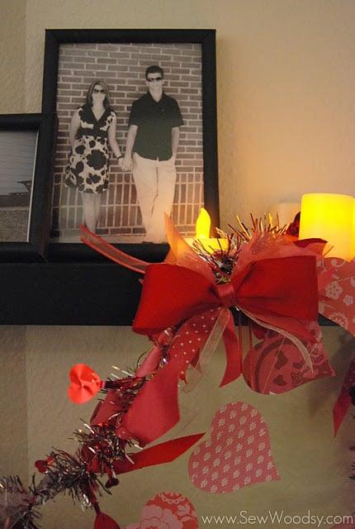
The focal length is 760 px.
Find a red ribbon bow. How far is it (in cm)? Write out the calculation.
Location: (205, 306)
Edge pixels: (123, 421), (308, 254)
Apparent size = √((308 − 123)² + (421 − 254)²) = 249 px
True size ≈ 24.1 cm
Distance from the camera = focal length × true size ÷ apparent size = 760 × 24.1 ÷ 249 = 73.6 cm
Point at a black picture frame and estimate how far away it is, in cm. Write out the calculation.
Location: (205, 103)
Edge pixels: (138, 29), (146, 259)
Apparent size = √((146 − 138)² + (259 − 29)²) = 230 px
True size ≈ 29.0 cm
Distance from the camera = focal length × true size ÷ apparent size = 760 × 29.0 ÷ 230 = 95.8 cm
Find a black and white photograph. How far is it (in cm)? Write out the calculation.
Location: (130, 132)
Edge pixels: (130, 243), (132, 31)
Apparent size = √((132 − 130)² + (243 − 31)²) = 212 px
True size ≈ 26.6 cm
Distance from the camera = focal length × true size ÷ apparent size = 760 × 26.6 ÷ 212 = 95.4 cm
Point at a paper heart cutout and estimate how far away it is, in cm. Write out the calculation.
Location: (234, 451)
Edge pixels: (206, 491), (259, 413)
Apparent size = √((259 − 206)² + (491 − 413)²) = 94 px
True size ≈ 9.6 cm
Distance from the camera = focal length × true size ÷ apparent size = 760 × 9.6 ÷ 94 = 77.6 cm
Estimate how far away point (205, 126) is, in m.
0.954
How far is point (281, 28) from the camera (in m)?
1.001
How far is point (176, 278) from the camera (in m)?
0.731
